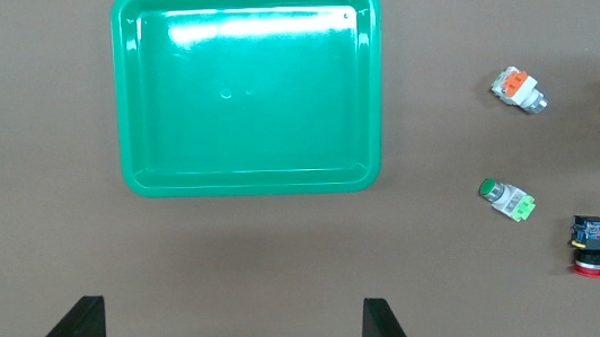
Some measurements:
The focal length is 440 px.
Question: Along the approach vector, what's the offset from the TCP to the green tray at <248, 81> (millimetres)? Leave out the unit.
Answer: 420

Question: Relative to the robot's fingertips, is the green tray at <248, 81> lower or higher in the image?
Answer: higher

